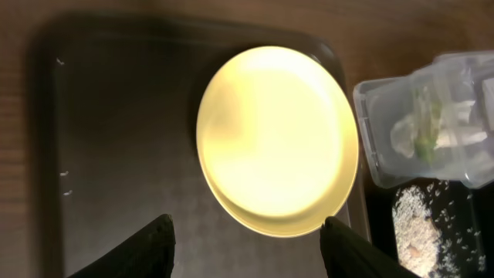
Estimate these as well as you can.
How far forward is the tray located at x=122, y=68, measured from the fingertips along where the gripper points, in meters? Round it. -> 0.14 meters.
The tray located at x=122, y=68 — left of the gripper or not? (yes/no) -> Yes.
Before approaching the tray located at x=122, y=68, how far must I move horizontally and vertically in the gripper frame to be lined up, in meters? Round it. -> Left: 0.10 meters, up: 0.03 meters.
